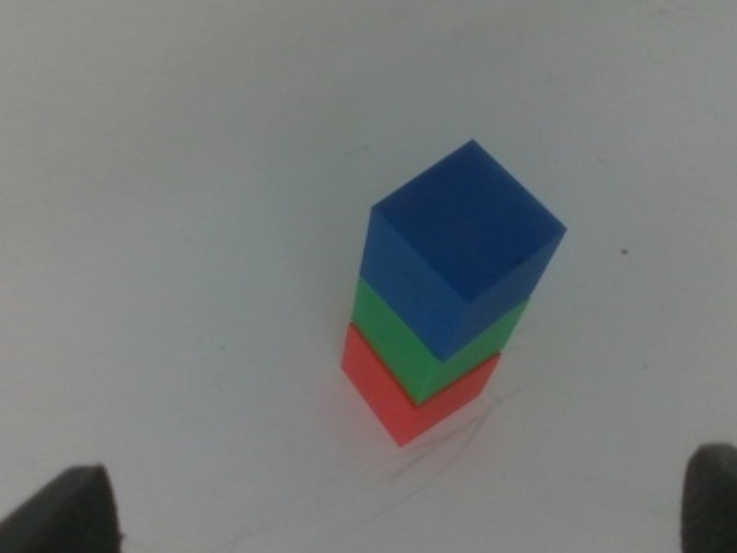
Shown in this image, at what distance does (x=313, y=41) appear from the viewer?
55.4 centimetres

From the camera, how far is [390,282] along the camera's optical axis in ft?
1.11

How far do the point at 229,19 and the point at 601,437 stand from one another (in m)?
0.33

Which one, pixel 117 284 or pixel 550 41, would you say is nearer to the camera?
pixel 117 284

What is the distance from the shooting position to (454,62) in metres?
0.55

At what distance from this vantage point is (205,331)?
0.45 metres

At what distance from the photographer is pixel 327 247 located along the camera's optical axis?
1.575ft

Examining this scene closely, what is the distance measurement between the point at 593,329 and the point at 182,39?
0.947 ft

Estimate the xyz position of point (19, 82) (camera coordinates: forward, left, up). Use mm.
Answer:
(520, 194, 108)

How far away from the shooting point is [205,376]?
0.44 meters

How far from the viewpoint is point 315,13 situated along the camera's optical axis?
56.6 cm

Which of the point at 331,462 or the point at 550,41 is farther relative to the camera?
the point at 550,41

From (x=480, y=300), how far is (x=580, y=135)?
25.4 centimetres

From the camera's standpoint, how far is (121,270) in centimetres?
46.4

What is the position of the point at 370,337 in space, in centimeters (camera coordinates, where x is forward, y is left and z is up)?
(38.6, -0.1, -2.6)

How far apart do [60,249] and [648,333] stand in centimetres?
30.0

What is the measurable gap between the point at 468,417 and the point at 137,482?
15.4cm

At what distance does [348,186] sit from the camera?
50.1cm

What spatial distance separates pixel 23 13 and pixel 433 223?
0.35m

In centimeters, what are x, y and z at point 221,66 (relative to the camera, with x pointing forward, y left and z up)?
(53.8, 8.5, 12.2)
